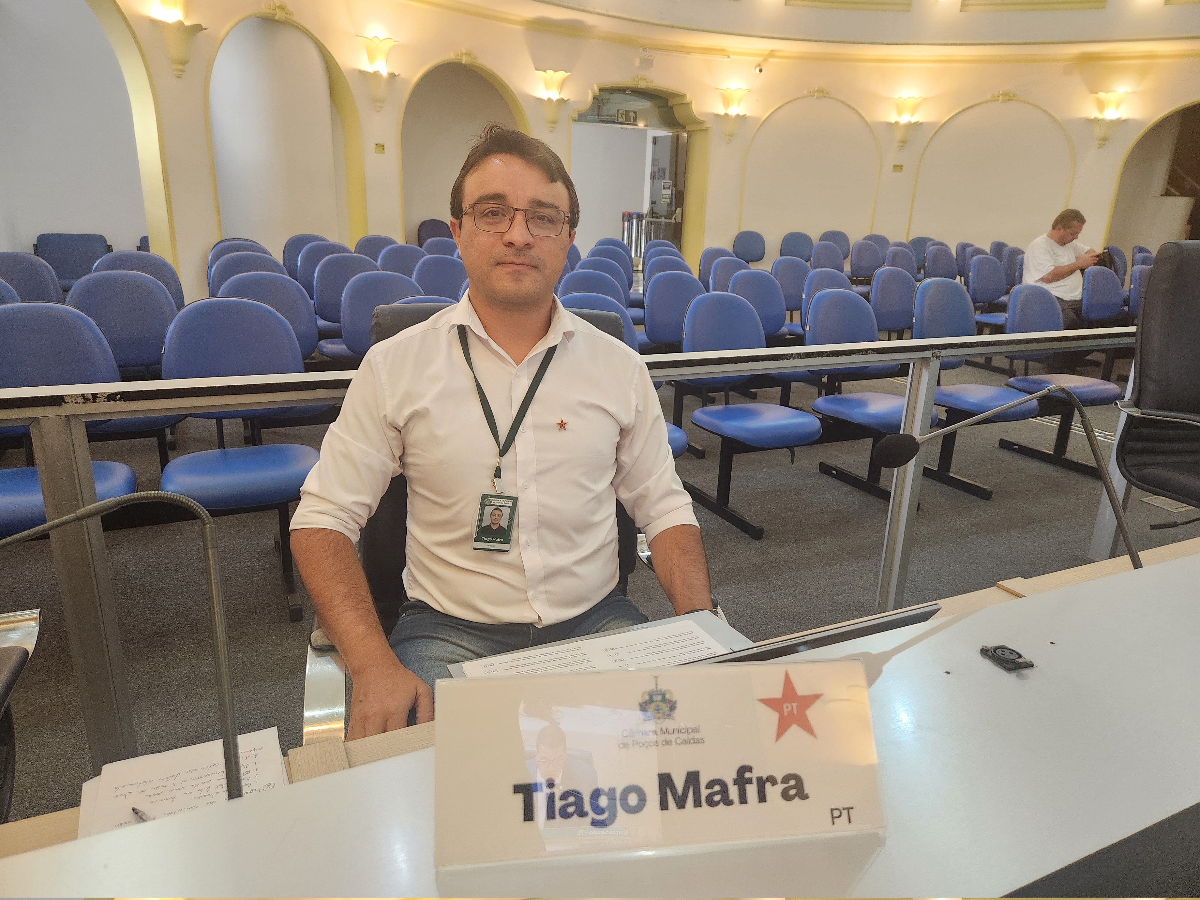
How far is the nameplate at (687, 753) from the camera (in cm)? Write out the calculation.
Edges: (436, 773), (873, 736)
Real size: about 31.1 cm
Size in pixels = sqrt((873 - 436)^2 + (773 - 736)^2) = 439 px
Focal length: about 800 px
Distance = focal length * real size / size in pixels = 800 * 31.1 / 439 = 56.7 cm
